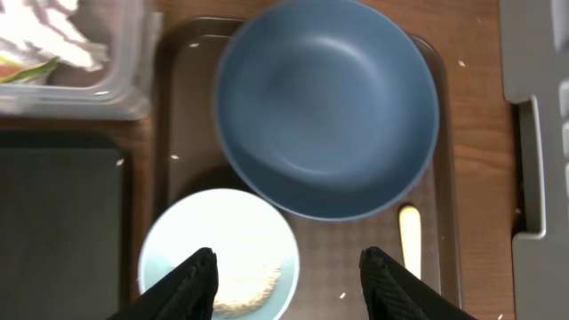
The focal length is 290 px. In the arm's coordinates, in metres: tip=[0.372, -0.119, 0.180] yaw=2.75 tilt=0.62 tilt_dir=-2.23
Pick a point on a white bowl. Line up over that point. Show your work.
White bowl: pixel (220, 216)
Going straight down, the gripper lands at: (250, 222)
Offset right in the image: about -0.028 m
Offset up in the image: about 0.006 m
Image right, in the arm's axes = (cos(yaw), sin(yaw)) = (cos(2.75), sin(2.75)) = (-0.924, 0.382)
Image up, in the arm's axes = (-sin(yaw), cos(yaw)) = (-0.382, -0.924)
Move = offset right * image right + offset up * image up = -0.028 * (-0.924, 0.382) + 0.006 * (-0.382, -0.924) = (0.024, -0.016) m
Target = tip + move = (0.372, -0.119) + (0.024, -0.016) = (0.396, -0.135) m
Length of the move = sqrt(0.024^2 + (-0.016)^2) = 0.029 m
Already lined up (within 0.02 m)? 0.029 >= 0.02, so no
